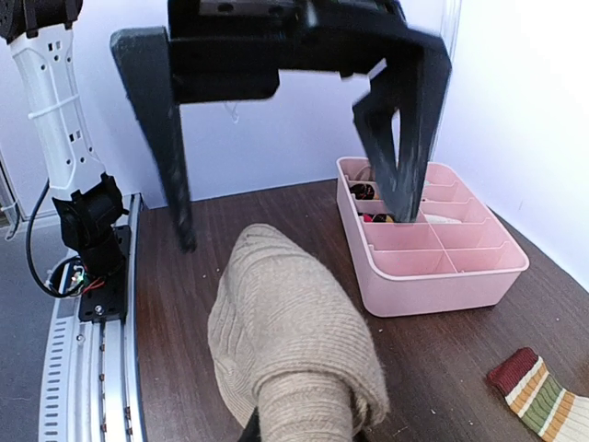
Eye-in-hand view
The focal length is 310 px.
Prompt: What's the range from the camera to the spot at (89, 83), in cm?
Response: 43.6 cm

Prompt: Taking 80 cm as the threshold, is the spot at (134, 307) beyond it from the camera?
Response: no

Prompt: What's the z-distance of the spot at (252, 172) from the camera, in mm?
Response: 658 mm

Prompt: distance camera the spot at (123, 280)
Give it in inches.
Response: 15.1 in

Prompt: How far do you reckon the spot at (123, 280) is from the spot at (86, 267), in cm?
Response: 5.8 cm

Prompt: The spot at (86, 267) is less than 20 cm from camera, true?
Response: no

